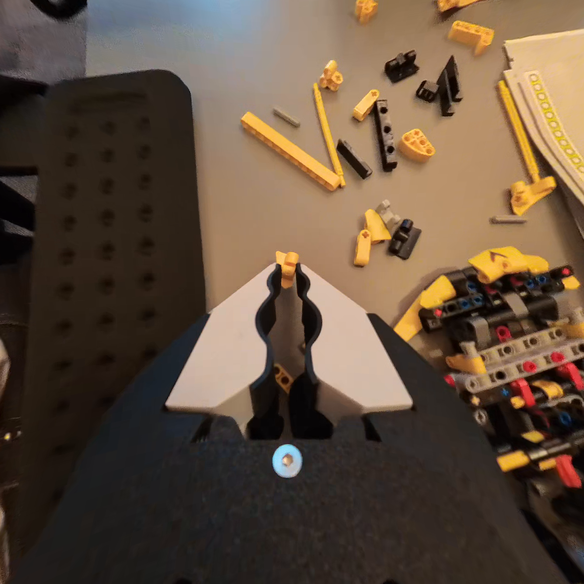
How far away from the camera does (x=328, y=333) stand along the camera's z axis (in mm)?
86

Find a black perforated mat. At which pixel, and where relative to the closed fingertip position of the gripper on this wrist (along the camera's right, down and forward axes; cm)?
(110, 221), offset (-11.0, -2.8, -0.2)

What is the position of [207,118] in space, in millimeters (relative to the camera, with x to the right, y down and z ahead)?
(-64, -132, 186)

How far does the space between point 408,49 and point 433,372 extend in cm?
25.8

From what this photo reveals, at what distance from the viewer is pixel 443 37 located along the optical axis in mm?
199

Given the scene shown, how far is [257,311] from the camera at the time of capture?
0.096 metres

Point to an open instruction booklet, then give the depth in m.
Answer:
[556,104], 0.184 m

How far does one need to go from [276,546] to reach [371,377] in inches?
1.71

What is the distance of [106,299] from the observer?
142 mm

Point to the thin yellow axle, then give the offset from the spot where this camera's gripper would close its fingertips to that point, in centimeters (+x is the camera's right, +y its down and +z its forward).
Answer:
(327,129), offset (2.7, -10.3, 2.7)

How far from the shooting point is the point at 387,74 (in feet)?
0.628

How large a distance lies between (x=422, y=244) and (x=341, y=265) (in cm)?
5.8

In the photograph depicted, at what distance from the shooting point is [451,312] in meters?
0.140

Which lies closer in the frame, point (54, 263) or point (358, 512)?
point (358, 512)

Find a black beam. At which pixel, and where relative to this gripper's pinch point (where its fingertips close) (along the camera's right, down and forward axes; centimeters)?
(385, 136), offset (6.8, -9.6, 2.3)

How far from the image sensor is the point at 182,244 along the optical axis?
15.3 centimetres

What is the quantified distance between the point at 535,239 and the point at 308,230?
0.158 metres

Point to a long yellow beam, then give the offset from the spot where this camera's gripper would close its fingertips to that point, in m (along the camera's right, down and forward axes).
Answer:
(287, 151), offset (-0.002, -0.084, 0.021)

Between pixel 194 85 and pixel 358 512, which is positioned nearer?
pixel 358 512

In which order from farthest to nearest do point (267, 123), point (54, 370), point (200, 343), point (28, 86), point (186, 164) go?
point (28, 86)
point (267, 123)
point (186, 164)
point (54, 370)
point (200, 343)

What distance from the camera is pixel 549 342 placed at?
0.139 m

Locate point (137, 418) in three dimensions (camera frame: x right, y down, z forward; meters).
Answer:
(-0.039, 0.031, 0.061)
